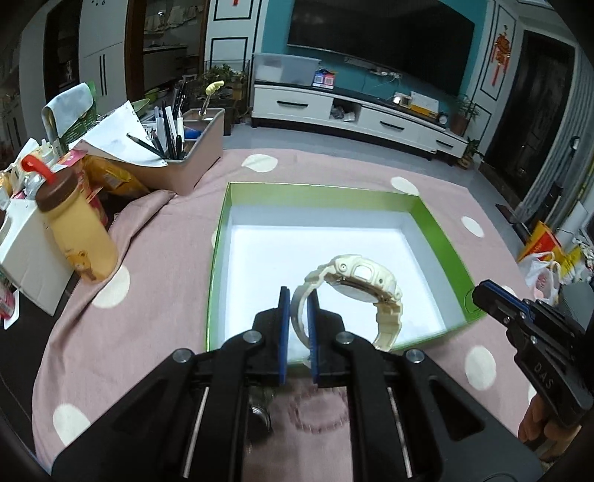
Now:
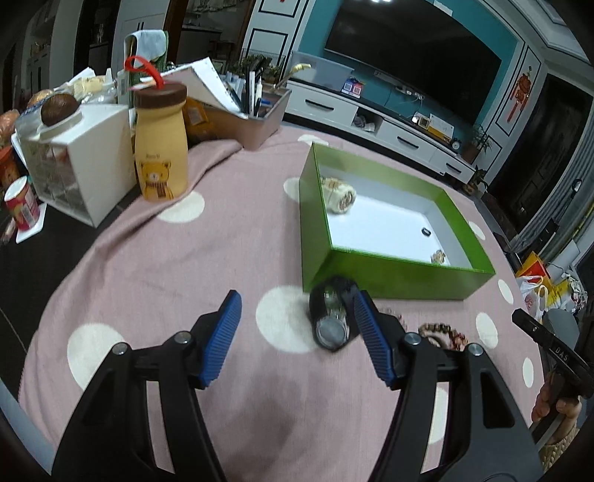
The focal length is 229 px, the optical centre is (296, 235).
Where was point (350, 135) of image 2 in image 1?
[328, 128]
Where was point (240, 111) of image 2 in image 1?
[157, 159]
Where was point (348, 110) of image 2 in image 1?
[322, 104]
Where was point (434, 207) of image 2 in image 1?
[409, 219]
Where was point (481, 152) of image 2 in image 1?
[471, 122]
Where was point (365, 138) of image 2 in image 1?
[345, 129]
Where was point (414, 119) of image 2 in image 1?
[395, 100]
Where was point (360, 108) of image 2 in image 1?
[336, 99]
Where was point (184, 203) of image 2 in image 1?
[113, 283]
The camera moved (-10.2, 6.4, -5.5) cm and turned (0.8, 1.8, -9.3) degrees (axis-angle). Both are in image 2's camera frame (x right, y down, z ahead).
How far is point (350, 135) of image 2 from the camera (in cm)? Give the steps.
Match in image 1: (328, 128)
Lens distortion: too large to triangulate
Estimated depth: about 178.5 cm
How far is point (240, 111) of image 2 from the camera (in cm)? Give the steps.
Match in image 1: (157, 159)
Lens distortion: too large to triangulate
Estimated depth: about 34.4 cm
